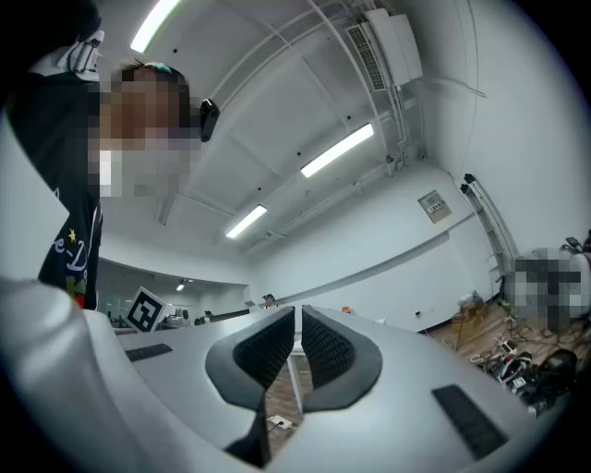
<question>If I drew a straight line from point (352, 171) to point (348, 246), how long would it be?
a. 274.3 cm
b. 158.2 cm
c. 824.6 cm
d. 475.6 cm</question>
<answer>b</answer>
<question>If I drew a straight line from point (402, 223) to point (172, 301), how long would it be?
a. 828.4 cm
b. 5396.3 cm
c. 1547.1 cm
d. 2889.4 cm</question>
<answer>a</answer>
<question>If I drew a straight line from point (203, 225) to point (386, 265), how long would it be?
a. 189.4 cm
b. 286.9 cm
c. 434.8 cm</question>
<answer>c</answer>
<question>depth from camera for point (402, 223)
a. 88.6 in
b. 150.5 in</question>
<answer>a</answer>
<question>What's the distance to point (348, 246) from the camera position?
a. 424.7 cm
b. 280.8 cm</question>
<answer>b</answer>
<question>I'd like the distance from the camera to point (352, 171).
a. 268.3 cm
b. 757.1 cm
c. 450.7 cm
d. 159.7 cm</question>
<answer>a</answer>
